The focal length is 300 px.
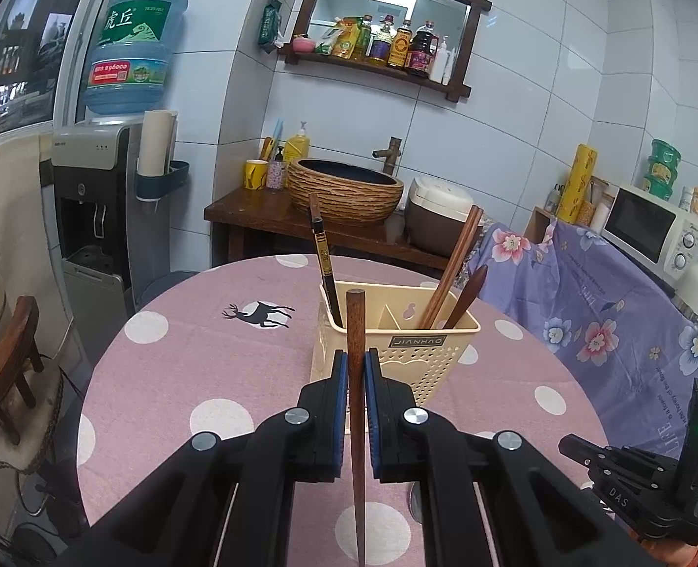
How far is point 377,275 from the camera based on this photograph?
659 mm

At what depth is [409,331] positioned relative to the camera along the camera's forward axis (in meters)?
0.236

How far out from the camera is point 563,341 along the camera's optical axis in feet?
2.796

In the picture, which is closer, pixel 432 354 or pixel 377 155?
pixel 432 354

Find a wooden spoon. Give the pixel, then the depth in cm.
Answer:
[470,288], 27.5 cm

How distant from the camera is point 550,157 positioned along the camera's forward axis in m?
1.102

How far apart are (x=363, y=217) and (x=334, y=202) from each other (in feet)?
0.343

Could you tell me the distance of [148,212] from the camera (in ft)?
2.261

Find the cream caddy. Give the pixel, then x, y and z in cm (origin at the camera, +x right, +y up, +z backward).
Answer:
(404,359), at (4.8, -6.6, -25.6)

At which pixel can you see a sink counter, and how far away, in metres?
[257,212], 0.856 metres

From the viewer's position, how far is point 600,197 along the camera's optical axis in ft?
2.951

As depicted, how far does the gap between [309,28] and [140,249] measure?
3.500 ft

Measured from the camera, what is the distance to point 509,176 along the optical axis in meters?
1.174

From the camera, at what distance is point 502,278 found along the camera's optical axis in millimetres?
841

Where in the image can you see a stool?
[7,373]

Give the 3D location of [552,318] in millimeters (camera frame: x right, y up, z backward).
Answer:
(758, -132, -934)

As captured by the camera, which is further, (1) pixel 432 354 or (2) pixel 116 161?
(2) pixel 116 161

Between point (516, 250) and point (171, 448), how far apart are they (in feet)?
3.172

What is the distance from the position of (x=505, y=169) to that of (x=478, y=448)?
4.586ft

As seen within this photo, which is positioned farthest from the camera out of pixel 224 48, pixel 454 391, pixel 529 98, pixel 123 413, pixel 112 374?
pixel 529 98

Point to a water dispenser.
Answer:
[96,206]

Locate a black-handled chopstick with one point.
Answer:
(323, 265)

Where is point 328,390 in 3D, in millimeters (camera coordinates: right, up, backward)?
(-7, -34, -93)
